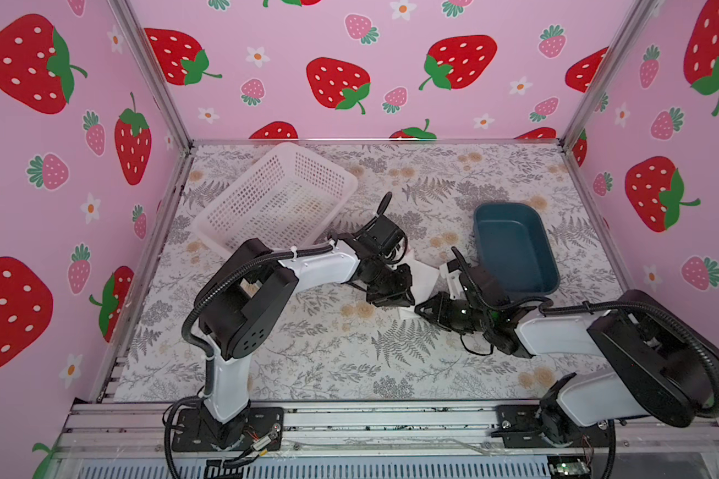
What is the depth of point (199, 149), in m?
1.235
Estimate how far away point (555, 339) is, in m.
0.592
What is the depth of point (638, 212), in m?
0.968
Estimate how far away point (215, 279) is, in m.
0.529
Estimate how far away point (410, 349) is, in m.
0.849
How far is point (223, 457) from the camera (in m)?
0.727
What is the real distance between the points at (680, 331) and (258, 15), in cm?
97.3
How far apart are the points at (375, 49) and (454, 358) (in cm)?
75.9
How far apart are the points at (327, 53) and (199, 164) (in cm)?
50.3
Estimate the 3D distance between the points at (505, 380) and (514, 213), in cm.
38.7
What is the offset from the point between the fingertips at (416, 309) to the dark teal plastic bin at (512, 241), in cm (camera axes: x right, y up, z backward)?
26.0, 13.7, -11.3
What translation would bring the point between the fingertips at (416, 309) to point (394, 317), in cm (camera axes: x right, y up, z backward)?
-5.0, -1.6, 0.4
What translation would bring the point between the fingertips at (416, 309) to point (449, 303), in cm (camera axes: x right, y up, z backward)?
5.6, 3.9, 8.0
